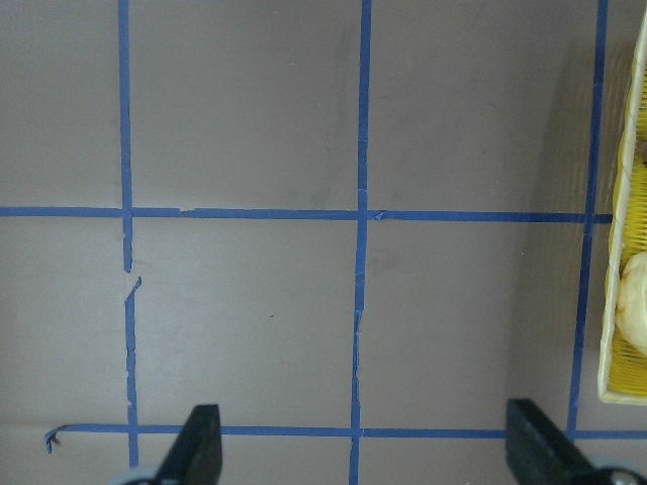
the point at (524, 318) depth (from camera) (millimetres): 497
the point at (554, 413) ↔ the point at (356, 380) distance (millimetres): 218
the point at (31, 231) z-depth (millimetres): 487
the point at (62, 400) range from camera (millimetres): 507
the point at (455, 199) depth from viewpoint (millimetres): 483
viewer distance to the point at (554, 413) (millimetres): 507
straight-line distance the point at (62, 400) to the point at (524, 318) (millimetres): 504
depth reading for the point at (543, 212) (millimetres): 485
